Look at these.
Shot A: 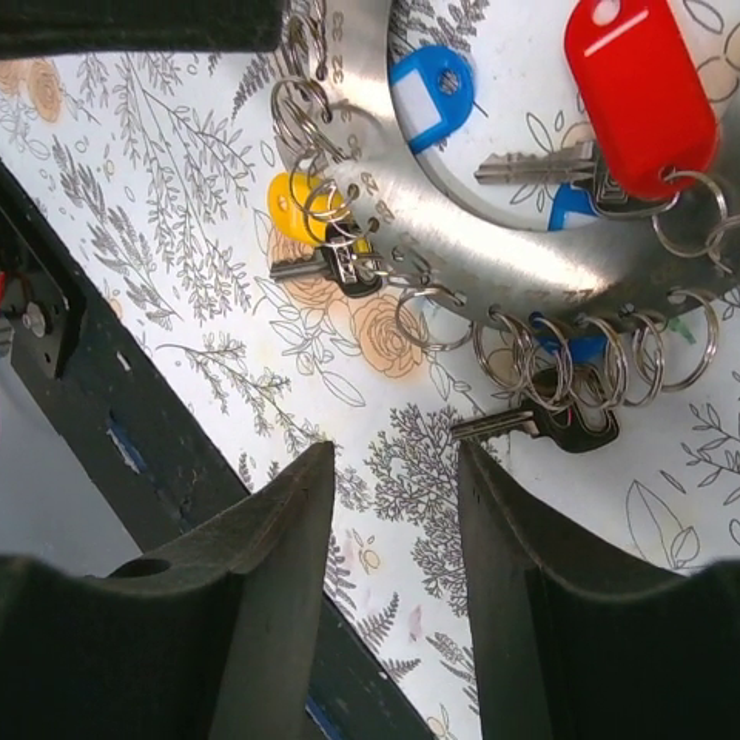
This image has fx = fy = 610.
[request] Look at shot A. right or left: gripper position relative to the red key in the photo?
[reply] Left
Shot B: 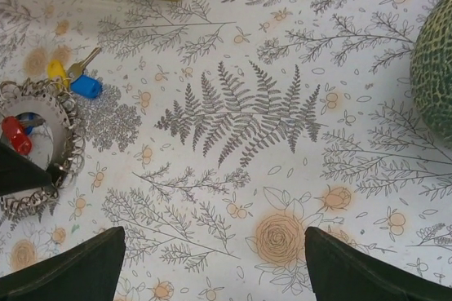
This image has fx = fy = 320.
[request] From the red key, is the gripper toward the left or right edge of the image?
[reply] Right
